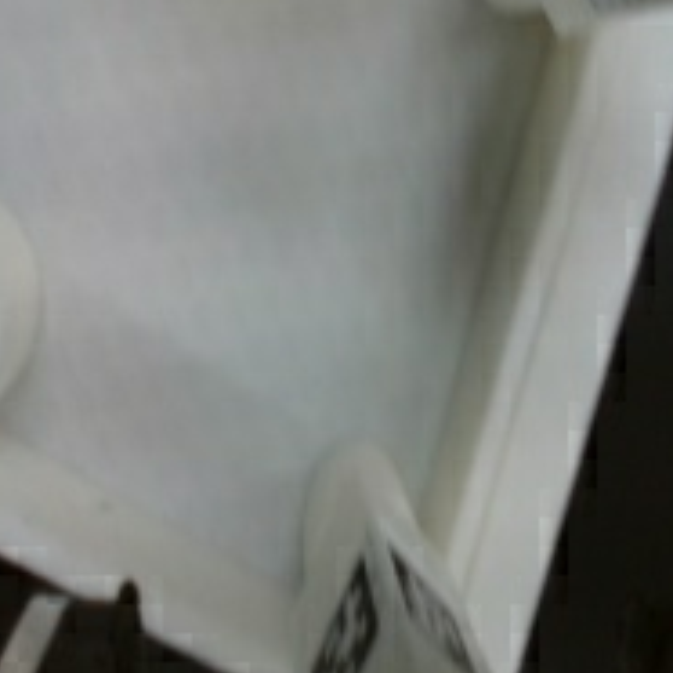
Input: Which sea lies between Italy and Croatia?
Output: The Adriatic Sea lies between Italy and Croatia.
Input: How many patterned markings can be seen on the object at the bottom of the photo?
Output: There are two patterned markings on it.
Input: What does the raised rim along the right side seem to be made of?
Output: It seems to be made of smooth plastic.
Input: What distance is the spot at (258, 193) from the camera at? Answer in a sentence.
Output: It's about 16.5cm away.
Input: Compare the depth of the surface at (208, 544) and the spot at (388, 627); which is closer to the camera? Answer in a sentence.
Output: The spot at (388, 627) is closer.
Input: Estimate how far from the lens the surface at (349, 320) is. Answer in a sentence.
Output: The depth is 17.2cm.
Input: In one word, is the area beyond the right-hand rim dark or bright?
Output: Dark
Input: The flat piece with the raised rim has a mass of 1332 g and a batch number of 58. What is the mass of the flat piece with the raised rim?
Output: 1332 g
